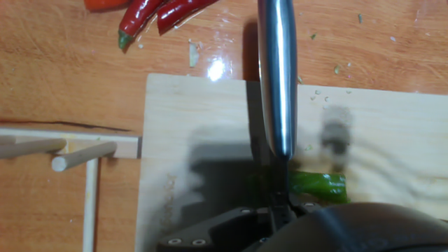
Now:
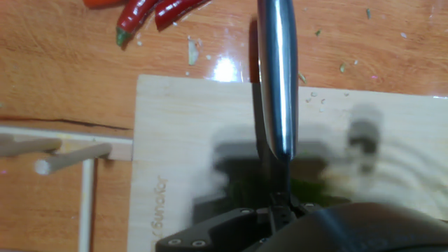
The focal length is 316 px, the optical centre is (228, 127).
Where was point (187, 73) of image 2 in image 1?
[188, 75]
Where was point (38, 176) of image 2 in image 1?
[35, 179]
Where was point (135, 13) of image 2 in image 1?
[137, 17]
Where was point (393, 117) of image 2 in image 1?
[386, 116]
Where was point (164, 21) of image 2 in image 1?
[166, 24]
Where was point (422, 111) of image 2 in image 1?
[412, 110]
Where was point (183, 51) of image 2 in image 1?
[184, 54]
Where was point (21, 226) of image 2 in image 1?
[17, 231]
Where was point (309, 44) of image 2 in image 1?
[305, 47]
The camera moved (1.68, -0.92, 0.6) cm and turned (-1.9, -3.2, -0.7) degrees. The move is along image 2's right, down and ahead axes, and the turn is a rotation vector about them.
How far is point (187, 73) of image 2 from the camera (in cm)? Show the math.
In image 1: (188, 75)
Lens distortion: small
Without the rotation = (188, 75) rotated by (1.9, 3.2, 0.7) degrees = (206, 64)
Disparity in x = 206 - 187 = 19 px
Pixels from centre = 206 - 228 = -22 px
Depth = (focal length · move right - pixels from centre · move ahead) / disparity = (316 · 1.68 - (-22) · 0.6) / 19 = (530.88 - (-13.2)) / 19 = 544.08 / 19 = 28.6 cm
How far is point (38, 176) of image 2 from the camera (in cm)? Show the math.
In image 1: (35, 179)
Lens distortion: small
Without the rotation = (35, 179) rotated by (1.9, 3.2, 0.7) degrees = (59, 165)
Disparity in x = 59 - 38 = 21 px
Pixels from centre = 59 - 228 = -169 px
Depth = (focal length · move right - pixels from centre · move ahead) / disparity = (316 · 1.68 - (-169) · 0.6) / 21 = (530.88 - (-101.4)) / 21 = 632.28 / 21 = 30.1 cm
